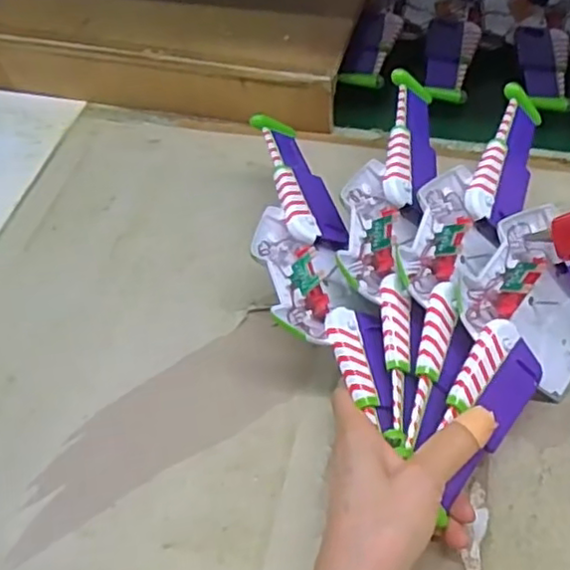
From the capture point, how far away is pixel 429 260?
0.420 m

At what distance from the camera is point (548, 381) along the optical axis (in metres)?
0.414

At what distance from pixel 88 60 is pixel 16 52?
0.280ft

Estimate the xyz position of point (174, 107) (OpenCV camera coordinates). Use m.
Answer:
(-0.102, -0.166, 0.620)

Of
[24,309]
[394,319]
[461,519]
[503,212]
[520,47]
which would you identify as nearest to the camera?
[461,519]

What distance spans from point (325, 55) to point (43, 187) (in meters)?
0.270

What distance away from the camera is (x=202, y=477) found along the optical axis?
1.330 feet

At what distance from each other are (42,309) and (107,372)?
0.075 metres

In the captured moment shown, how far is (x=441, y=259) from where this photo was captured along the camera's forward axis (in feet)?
1.390

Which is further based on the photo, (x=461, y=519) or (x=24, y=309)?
(x=24, y=309)

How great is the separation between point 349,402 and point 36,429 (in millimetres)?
208

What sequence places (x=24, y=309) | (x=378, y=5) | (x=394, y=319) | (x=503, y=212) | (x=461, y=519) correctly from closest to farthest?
(x=461, y=519) → (x=394, y=319) → (x=503, y=212) → (x=24, y=309) → (x=378, y=5)

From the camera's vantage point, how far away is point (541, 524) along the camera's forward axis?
1.225ft

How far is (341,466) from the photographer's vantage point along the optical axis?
0.342 m

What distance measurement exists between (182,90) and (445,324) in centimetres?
34.9

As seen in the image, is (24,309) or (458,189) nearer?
(458,189)

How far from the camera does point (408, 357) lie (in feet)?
1.283

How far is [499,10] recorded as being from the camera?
2.161ft

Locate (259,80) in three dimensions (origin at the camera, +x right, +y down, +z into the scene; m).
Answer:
(-0.022, -0.178, 0.568)

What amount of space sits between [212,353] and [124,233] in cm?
14.0

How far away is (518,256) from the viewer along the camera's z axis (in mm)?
417

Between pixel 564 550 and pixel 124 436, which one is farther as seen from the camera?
pixel 124 436

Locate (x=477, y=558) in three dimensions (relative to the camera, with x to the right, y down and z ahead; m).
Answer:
(0.109, 0.154, 0.362)
